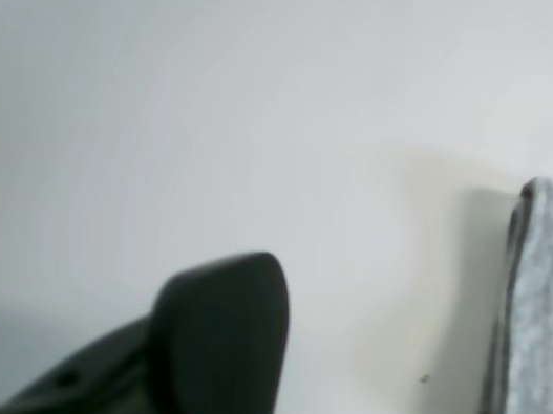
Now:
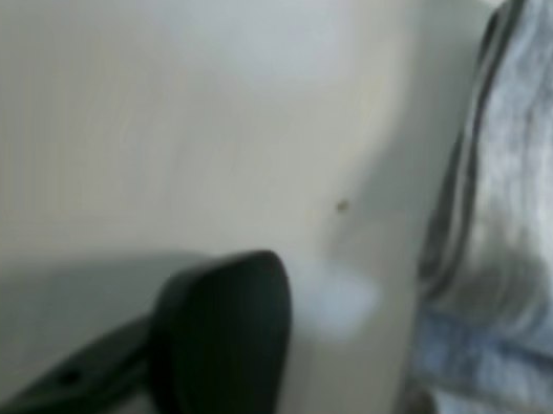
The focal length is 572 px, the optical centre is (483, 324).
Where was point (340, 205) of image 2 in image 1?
[422, 379]
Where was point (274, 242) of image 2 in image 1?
out of view
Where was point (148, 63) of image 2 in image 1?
[295, 318]
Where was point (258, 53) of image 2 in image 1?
[357, 291]
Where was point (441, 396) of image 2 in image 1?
out of view
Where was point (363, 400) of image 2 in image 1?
out of view
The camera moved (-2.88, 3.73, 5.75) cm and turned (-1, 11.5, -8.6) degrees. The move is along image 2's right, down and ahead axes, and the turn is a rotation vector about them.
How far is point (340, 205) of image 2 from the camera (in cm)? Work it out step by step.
Match in image 1: (422, 379)
Lens distortion: small
With the camera's turn undone = (422, 379) rotated by (1, -11.5, 8.6) degrees = (295, 352)
Parallax in y = 352 - 205 = 147 px
Pixels from centre = 352 - 324 = 28 px
Depth = (focal length * move down - pixels from centre * move ahead) / parallax = (572 * 3.73 - 28 * 5.75) / 147 = (2133.56 - 161) / 147 = 1972.56 / 147 = 13.4 cm
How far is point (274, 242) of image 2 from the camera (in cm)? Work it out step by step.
Match in image 1: out of view, so can't triangulate
Depth by eye ≈ 12.1 cm
